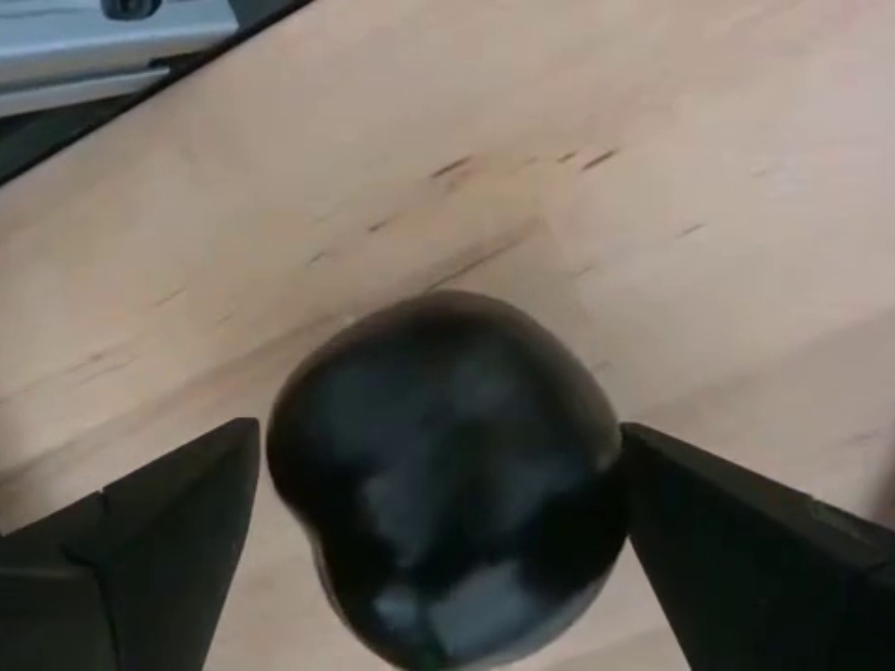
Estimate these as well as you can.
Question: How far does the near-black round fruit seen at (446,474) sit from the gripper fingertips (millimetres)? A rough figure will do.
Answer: 29 mm

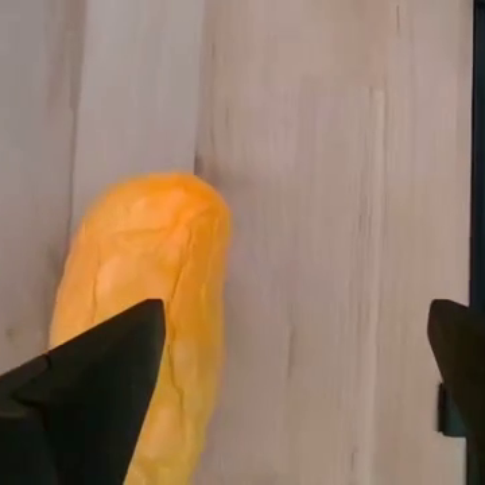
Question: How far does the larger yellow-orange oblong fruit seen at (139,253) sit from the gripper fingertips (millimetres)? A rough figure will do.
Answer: 54 mm

